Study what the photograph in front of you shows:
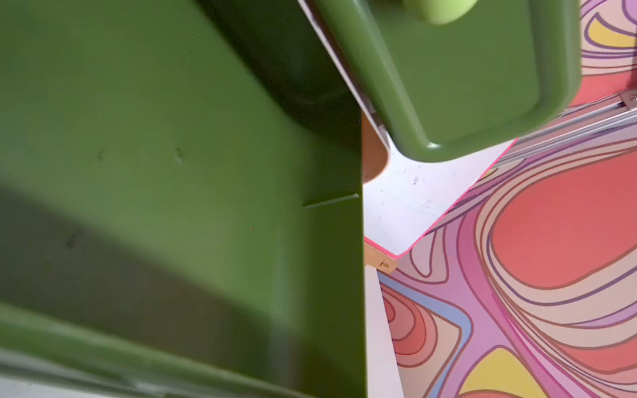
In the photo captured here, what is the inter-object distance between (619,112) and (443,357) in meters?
0.436

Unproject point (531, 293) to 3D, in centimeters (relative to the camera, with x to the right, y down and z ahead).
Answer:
(31.1, 13.6, 67.4)

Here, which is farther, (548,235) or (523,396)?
(548,235)

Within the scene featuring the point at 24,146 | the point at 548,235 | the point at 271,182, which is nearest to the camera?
the point at 24,146

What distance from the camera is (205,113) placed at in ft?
0.540

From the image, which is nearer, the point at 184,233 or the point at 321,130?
the point at 184,233

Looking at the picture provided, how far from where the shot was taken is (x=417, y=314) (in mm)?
730

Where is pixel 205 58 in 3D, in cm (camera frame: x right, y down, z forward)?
(-5.1, -5.8, 17.0)

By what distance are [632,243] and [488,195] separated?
18.8 centimetres

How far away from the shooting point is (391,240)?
563 millimetres

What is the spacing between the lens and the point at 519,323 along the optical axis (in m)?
0.665

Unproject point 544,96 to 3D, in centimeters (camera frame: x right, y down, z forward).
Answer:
(9.0, -3.9, 18.9)

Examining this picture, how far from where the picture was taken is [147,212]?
130 millimetres

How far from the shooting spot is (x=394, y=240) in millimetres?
571

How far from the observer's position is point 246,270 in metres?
0.176

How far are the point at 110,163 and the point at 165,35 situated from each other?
0.194 feet

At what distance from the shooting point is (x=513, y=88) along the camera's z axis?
0.599 feet

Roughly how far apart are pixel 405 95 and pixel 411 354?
616mm

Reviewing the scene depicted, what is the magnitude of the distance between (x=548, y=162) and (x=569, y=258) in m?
0.154

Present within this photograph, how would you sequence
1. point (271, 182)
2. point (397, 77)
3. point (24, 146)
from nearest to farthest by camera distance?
point (24, 146) < point (397, 77) < point (271, 182)

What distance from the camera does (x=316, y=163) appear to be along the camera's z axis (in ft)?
0.737

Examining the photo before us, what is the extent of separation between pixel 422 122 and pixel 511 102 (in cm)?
3.5

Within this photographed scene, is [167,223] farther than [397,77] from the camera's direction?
No
